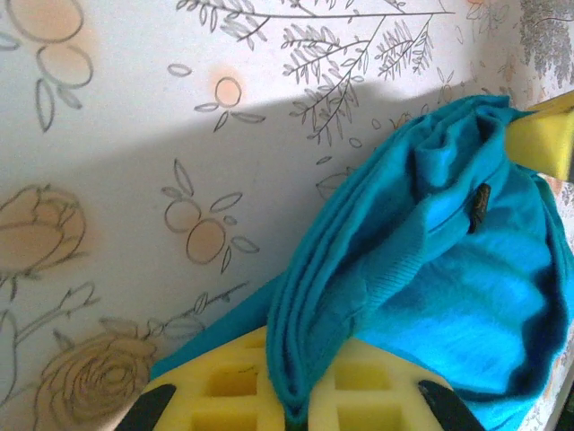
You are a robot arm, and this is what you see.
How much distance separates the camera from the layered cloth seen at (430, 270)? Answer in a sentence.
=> As far as I can tell, the layered cloth seen at (430, 270) is 5 inches from the camera.
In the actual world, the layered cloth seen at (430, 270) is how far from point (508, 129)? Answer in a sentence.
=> The segment joining the layered cloth seen at (430, 270) and point (508, 129) has a length of 4 inches.
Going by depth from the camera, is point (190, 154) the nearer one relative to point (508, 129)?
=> yep
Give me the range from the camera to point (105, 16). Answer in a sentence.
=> In camera coordinates, point (105, 16) has a depth of 3 inches.
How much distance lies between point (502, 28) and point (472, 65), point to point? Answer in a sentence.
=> The real-world distance between point (502, 28) and point (472, 65) is approximately 2 inches.
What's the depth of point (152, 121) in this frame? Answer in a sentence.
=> The distance from the camera to point (152, 121) is 3 inches.
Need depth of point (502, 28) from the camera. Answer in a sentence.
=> The z-distance from the camera to point (502, 28) is 9 inches.
